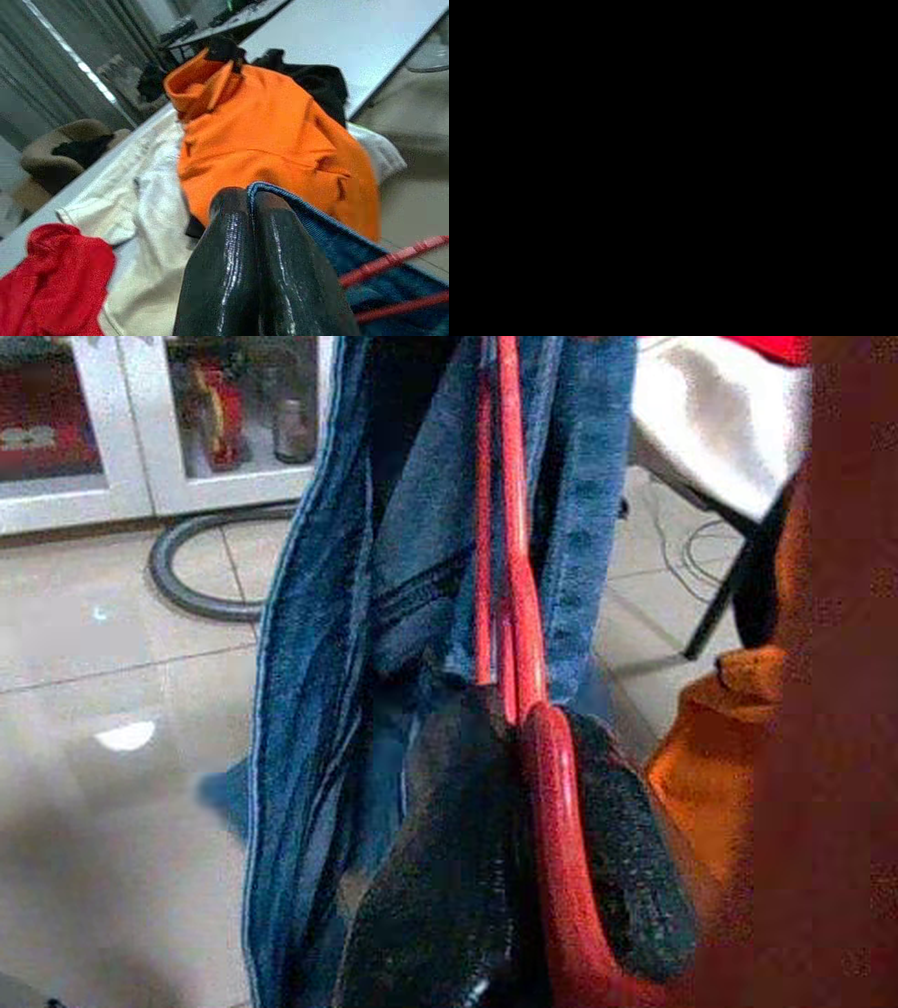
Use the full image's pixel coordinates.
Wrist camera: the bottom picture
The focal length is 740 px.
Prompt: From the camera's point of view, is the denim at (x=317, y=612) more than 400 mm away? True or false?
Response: False.

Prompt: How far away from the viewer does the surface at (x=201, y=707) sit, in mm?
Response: 1027 mm.

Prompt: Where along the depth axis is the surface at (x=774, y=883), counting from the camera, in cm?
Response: 5.3 cm.

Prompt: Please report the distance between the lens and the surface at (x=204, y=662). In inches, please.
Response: 42.6 in.

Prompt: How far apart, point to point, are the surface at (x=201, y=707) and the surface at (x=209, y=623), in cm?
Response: 16.5 cm.

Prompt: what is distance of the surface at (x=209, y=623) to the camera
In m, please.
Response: 1.135 m.

